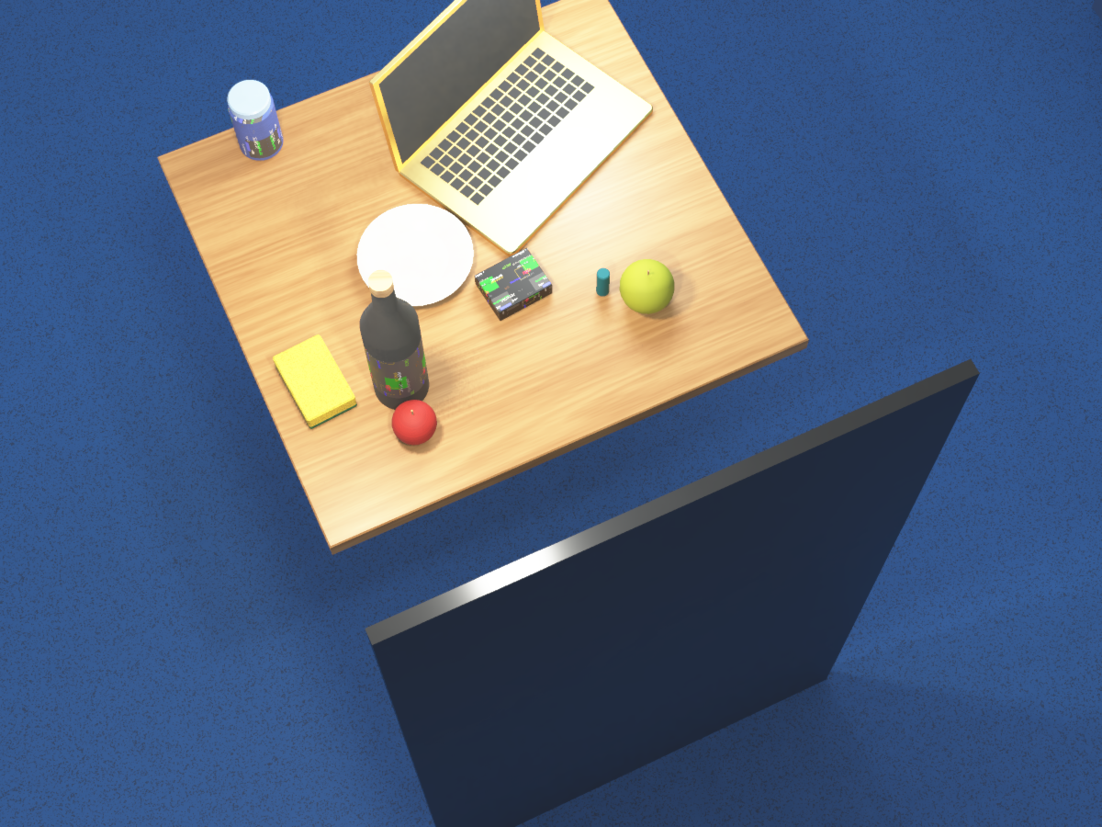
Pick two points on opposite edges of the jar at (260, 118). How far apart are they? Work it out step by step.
True span ≈ 6.2 cm
Endpoints: (233, 126), (276, 114)
Span in pixels = √((276 - 233)² + (126 - 114)²) = 45 px
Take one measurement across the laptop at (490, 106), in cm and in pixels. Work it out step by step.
True span ≈ 32.0 cm
Endpoints: (417, 35), (577, 190)
Span in pixels = √((577 - 417)² + (190 - 35)²) = 223 px
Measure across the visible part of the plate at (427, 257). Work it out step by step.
True span ≈ 16.1 cm
Endpoints: (365, 230), (467, 274)
Span in pixels = √((467 - 365)² + (274 - 230)²) = 111 px
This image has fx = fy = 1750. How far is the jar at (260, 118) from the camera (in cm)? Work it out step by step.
Distance = focal length × true span / span in pixels = 1750 × 6.2 / 45 = 241.1 cm
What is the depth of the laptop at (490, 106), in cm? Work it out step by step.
Distance = focal length × true span / span in pixels = 1750 × 32.0 / 223 = 251.1 cm
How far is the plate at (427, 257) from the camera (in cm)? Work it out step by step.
Distance = focal length × true span / span in pixels = 1750 × 16.1 / 111 = 253.8 cm
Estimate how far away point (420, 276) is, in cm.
247.3
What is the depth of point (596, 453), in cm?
330.6
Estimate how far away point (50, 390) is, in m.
3.369
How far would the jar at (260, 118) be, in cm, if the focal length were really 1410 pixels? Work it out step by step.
Distance = focal length × true span / span in pixels = 1410 × 6.2 / 45 = 194.3 cm
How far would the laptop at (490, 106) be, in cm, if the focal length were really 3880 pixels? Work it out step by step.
Distance = focal length × true span / span in pixels = 3880 × 32.0 / 223 = 556.8 cm
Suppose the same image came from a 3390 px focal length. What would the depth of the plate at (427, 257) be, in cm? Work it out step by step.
Distance = focal length × true span / span in pixels = 3390 × 16.1 / 111 = 491.7 cm
